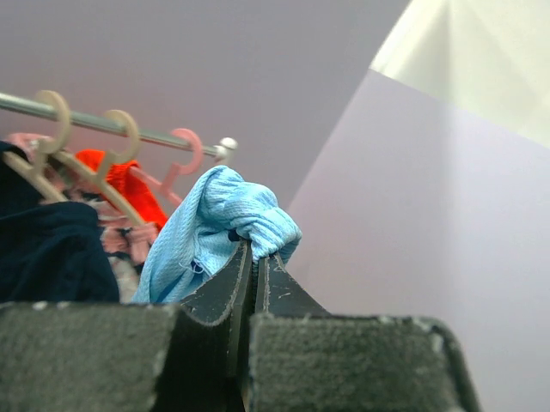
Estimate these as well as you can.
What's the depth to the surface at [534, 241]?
71.6 cm.
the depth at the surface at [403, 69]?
98.6 cm.
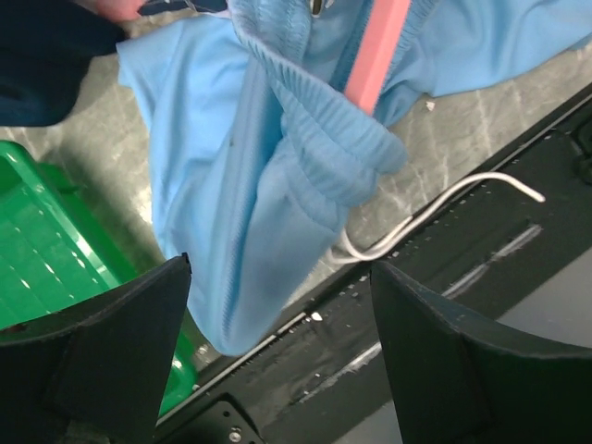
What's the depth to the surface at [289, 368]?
35.2 cm.
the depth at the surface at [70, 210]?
27.8 cm.
